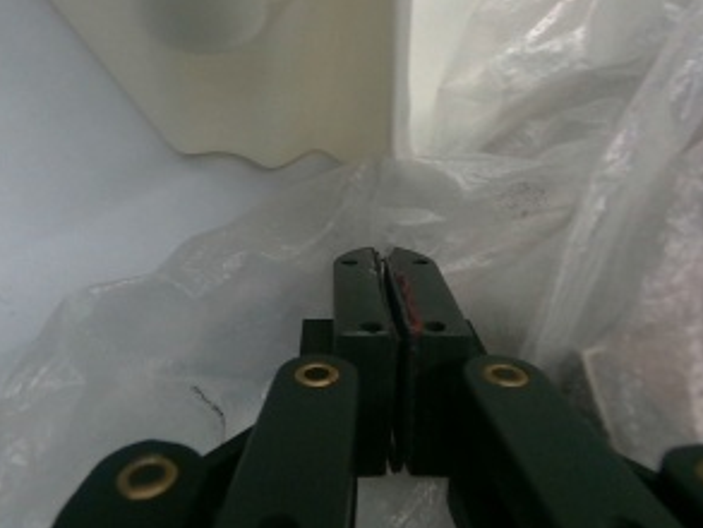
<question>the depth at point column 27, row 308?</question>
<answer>Around 10.8 cm.</answer>
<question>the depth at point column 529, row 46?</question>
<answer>Around 16.4 cm.</answer>
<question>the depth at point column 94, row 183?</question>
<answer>Around 12.3 cm.</answer>
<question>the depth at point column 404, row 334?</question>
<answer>Around 8.0 cm.</answer>
